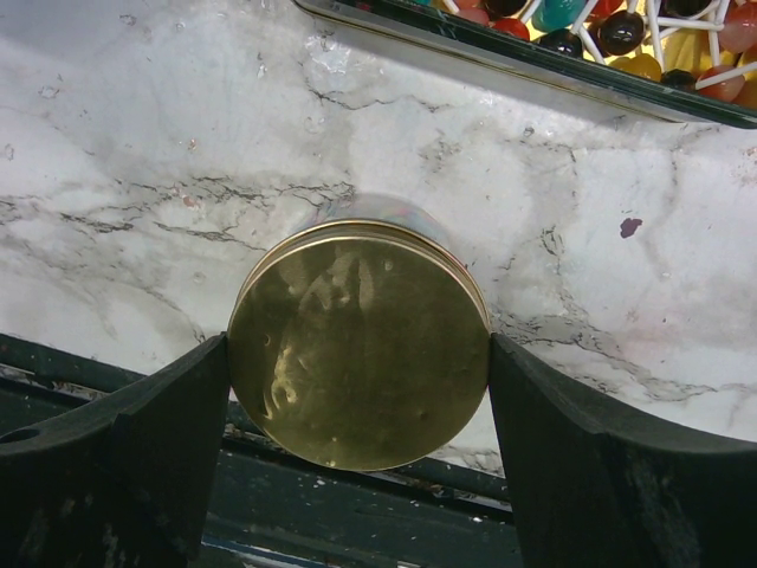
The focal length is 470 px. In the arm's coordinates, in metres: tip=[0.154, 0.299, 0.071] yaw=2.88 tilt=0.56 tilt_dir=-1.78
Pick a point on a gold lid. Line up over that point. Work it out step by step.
Gold lid: pixel (355, 308)
Going straight down, the gripper lands at: (364, 348)
Offset right in the picture ≈ -0.001 m
Offset up in the picture ≈ 0.017 m
Picture right, in the arm's axes = (cos(yaw), sin(yaw)) = (cos(2.88), sin(2.88)) = (-0.966, 0.259)
Picture up, in the arm's axes = (-sin(yaw), cos(yaw)) = (-0.259, -0.966)
Move = offset right · picture right + offset up · picture up = -0.001 · (-0.966, 0.259) + 0.017 · (-0.259, -0.966) = (-0.003, -0.017) m
New position = tip + move = (0.154, 0.299) + (-0.003, -0.017) = (0.151, 0.282) m
Length of the move = √((-0.003)² + (-0.017)²) = 0.017 m
Lined up before the move (within 0.02 m)? 0.017 < 0.02, so yes
